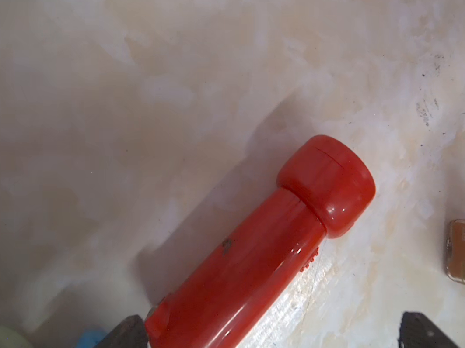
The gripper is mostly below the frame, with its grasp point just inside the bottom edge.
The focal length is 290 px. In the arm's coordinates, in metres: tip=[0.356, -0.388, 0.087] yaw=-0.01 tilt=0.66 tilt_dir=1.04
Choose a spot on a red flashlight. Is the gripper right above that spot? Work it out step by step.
Red flashlight: at (256, 262)
Where the gripper would land: (241, 300)
Offset right in the picture ≈ 0.007 m
Offset up in the picture ≈ 0.014 m
Picture right, in the arm's axes = (cos(yaw), sin(yaw)) = (cos(-0.01), sin(-0.01)) = (1.000, -0.010)
Picture up, in the arm's axes = (-sin(yaw), cos(yaw)) = (0.010, 1.000)
Move = offset right × picture right + offset up × picture up = 0.007 × (1.000, -0.010) + 0.014 × (0.010, 1.000) = (0.007, 0.014) m
Target = tip + move = (0.356, -0.388) + (0.007, 0.014) = (0.363, -0.374) m
Length of the move = √(0.007² + 0.014²) = 0.016 m
Lined up (within 0.02 m)? 0.016 < 0.02, so yes
